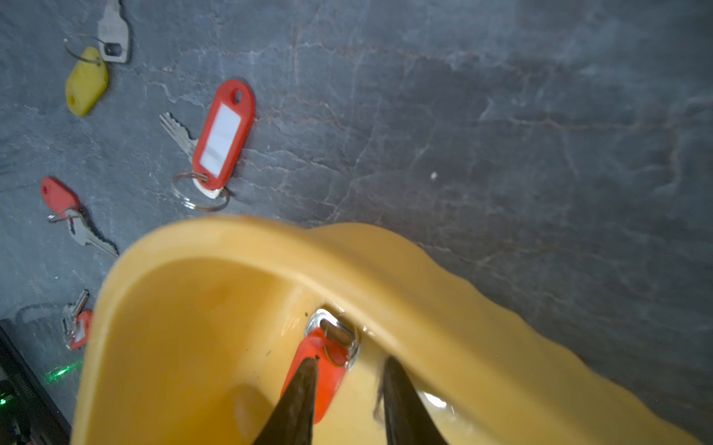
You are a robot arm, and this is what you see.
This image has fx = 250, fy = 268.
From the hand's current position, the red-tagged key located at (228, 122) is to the left.
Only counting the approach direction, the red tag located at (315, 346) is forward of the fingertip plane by seven millimetres.
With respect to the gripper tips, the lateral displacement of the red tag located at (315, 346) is fifteen millimetres to the left.
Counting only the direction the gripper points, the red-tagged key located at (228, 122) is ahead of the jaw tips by fifty-five millimetres.
